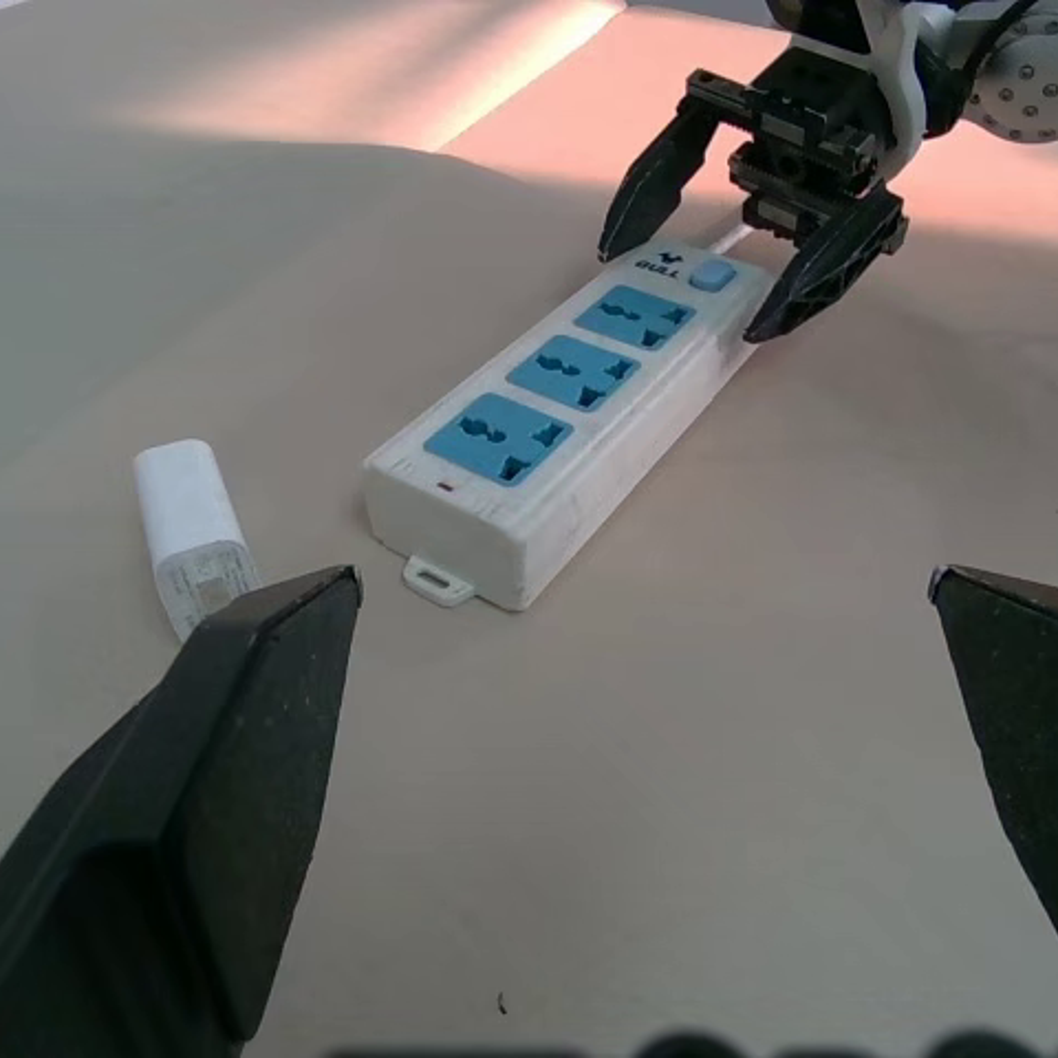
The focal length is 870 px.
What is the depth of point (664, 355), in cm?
28.8
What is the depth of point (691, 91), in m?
0.33
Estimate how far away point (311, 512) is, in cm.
27.3
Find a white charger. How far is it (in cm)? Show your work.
Location: (201, 563)
Opposite edges: (151, 550), (236, 518)
Apparent span = sqrt((236 - 151)^2 + (550 - 518)^2) = 91 px
True span: about 2.3 cm
Distance from the camera = focal length * true span / apparent span = 870 * 2.3 / 91 = 22.0 cm
